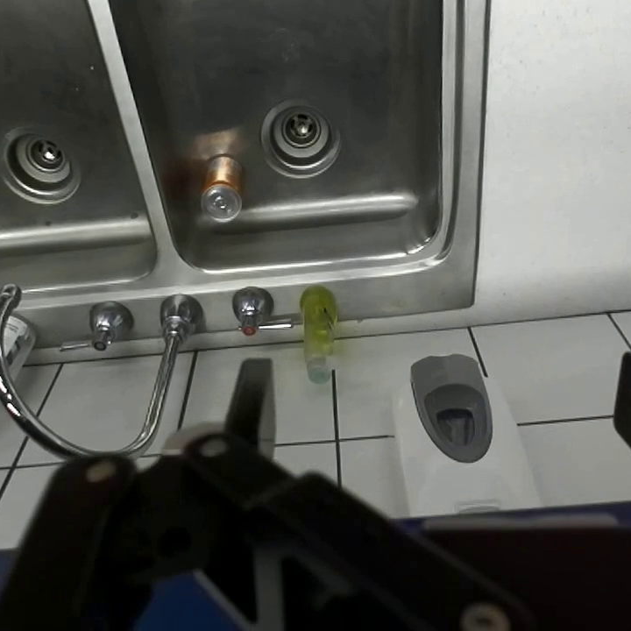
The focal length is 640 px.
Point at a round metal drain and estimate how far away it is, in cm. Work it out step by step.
Location: (36, 165)
Endpoints: (1, 160), (79, 177)
Apparent size = √((79 − 1)² + (177 − 160)²) = 80 px
Actual size ≈ 10.9 cm
Depth = focal length × actual size / apparent size = 640 × 10.9 / 80 = 87.2 cm
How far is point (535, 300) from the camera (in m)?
0.911
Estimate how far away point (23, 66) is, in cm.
83.9
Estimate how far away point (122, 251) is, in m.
0.953
